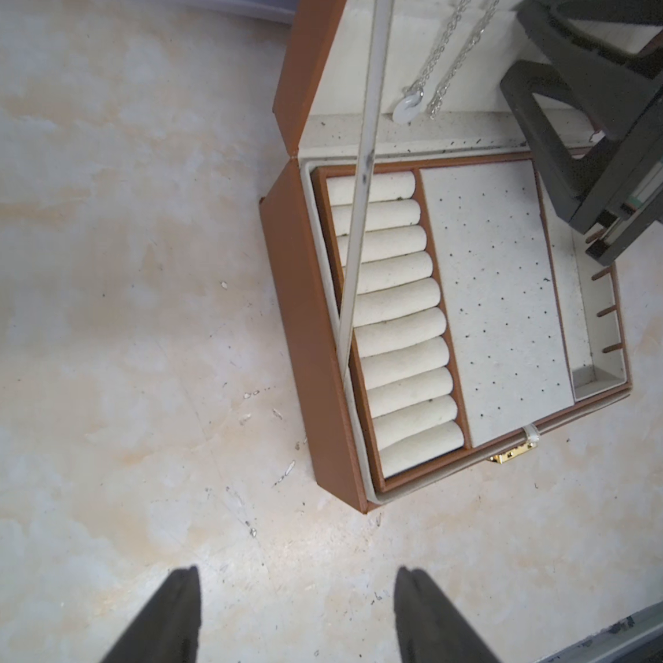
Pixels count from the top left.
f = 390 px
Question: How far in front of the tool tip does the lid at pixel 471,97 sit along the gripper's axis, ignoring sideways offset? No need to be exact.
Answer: 17 centimeters

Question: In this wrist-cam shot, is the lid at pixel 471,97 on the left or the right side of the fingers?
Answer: right

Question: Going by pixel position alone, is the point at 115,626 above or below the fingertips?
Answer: below

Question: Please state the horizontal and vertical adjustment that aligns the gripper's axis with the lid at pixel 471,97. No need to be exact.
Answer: 10 centimeters to the right, 11 centimeters up

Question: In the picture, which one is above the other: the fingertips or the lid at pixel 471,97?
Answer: the lid at pixel 471,97

